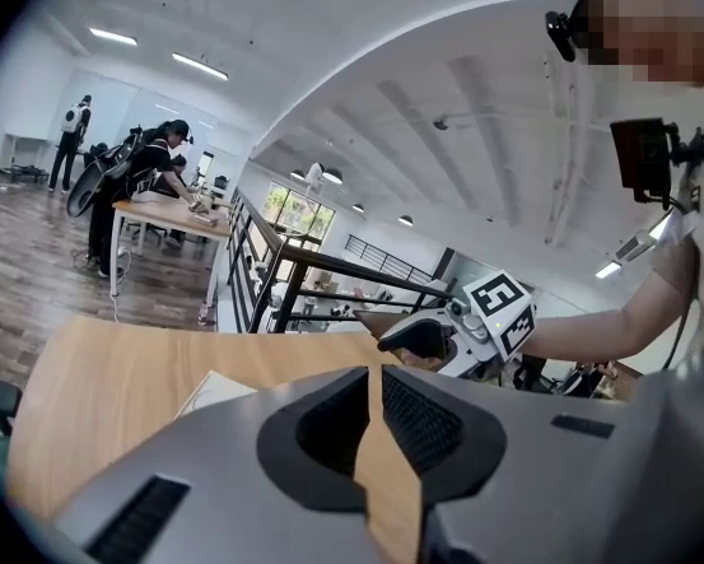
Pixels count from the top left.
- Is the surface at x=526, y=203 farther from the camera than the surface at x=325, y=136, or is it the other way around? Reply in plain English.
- I think the surface at x=325, y=136.
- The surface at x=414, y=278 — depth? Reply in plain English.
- It's roughly 6.64 m from the lens.
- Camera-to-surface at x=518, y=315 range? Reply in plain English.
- Its depth is about 0.16 m.
